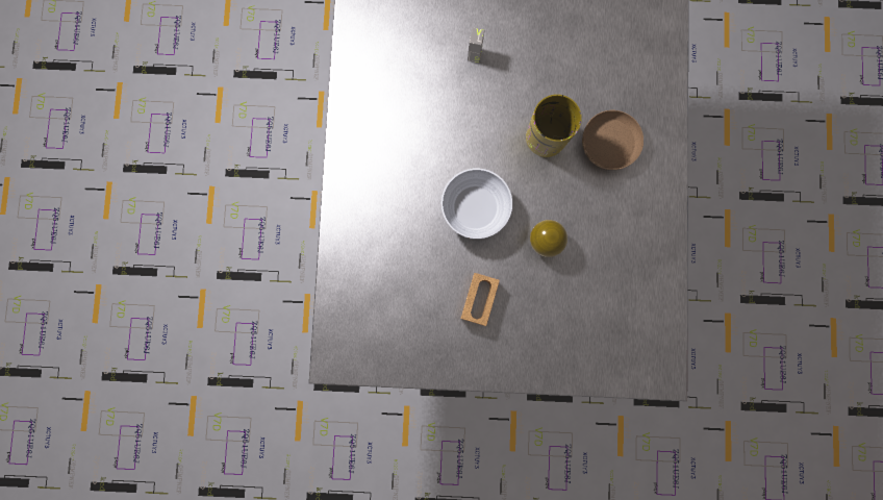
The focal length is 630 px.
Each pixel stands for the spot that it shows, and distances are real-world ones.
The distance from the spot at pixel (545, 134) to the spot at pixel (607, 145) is 12.1 cm.
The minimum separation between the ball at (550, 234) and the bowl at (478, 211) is 4.9 cm.
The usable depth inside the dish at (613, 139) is 2.3 cm.
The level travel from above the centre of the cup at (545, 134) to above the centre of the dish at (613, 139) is 12.2 cm.
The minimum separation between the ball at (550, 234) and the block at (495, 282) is 8.5 cm.
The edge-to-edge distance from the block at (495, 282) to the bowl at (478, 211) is 6.2 cm.
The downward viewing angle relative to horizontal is 84°.
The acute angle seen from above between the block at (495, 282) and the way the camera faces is 17°.
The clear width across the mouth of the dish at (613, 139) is 11.1 cm.
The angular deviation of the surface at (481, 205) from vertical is 90°.
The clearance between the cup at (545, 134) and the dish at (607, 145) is 2.5 cm.
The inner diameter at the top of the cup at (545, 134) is 7.9 cm.
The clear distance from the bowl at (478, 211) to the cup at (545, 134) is 8.9 cm.
